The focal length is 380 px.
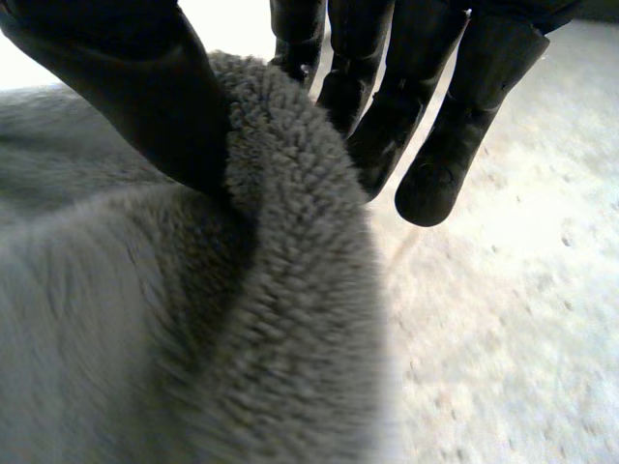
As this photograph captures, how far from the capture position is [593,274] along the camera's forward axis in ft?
1.886

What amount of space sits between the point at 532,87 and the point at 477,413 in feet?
2.599

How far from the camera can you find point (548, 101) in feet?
2.840

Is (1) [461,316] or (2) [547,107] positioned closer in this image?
(1) [461,316]

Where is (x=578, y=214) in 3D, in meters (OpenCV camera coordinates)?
(0.470, -0.025, 0.651)

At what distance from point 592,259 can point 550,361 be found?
199 millimetres

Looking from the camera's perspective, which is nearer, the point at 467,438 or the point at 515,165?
the point at 467,438

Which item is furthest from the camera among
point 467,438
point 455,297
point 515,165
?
point 515,165

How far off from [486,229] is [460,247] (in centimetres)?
6.2

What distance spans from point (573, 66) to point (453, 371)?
882 millimetres

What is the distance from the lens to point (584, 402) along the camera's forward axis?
18.33 inches

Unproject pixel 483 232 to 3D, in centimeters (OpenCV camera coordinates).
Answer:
(30.3, 0.6, 64.9)

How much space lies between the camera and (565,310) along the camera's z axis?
0.543m

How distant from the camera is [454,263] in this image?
2.021 feet

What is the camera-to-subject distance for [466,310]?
0.561 m

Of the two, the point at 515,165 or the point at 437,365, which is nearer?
the point at 437,365

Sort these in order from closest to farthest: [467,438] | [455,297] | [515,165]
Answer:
[467,438] → [455,297] → [515,165]

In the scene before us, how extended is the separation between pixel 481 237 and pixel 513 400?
0.266 meters

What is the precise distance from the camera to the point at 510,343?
1.715ft

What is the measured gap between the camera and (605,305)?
540mm

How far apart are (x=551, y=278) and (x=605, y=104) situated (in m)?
0.525

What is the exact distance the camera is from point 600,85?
88.5 cm

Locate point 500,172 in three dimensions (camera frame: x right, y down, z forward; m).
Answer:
(0.377, -0.109, 0.736)
